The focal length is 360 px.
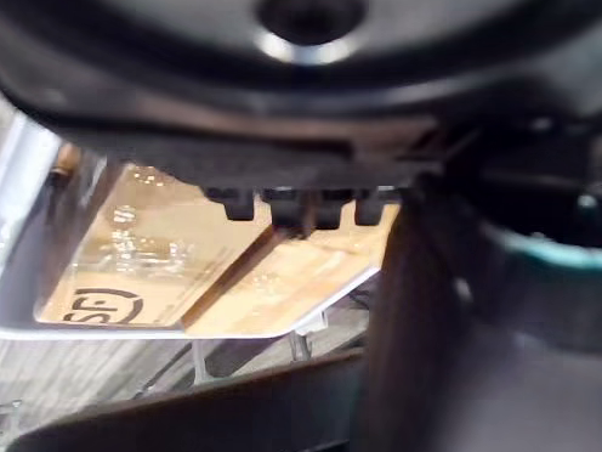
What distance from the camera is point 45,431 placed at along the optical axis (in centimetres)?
12.1

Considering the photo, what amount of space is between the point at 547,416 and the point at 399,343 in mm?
20

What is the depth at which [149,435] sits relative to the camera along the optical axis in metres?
0.12

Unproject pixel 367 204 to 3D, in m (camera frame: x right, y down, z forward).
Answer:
(0.020, -0.006, 0.108)

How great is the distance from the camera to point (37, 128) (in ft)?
0.66

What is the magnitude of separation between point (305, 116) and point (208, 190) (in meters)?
0.05

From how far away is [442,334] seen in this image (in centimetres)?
4.8

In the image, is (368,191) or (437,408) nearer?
(437,408)

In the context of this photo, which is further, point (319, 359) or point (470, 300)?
point (319, 359)

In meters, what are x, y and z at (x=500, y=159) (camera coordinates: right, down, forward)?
(0.029, -0.010, 0.053)

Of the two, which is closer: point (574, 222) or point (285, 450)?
point (574, 222)

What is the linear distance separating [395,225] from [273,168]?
0.082ft

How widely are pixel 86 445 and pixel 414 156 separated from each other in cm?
13.6

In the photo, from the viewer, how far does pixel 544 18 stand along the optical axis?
0.05 meters

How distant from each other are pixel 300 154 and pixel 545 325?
1.70 inches

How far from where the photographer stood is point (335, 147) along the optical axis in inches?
2.36

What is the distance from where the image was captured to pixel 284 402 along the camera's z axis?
0.09 meters

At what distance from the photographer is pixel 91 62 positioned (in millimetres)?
51

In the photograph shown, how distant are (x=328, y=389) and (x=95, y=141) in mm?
78

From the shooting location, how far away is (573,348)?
0.140 feet

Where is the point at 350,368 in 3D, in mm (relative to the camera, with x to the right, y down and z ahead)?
(14, 40, 98)
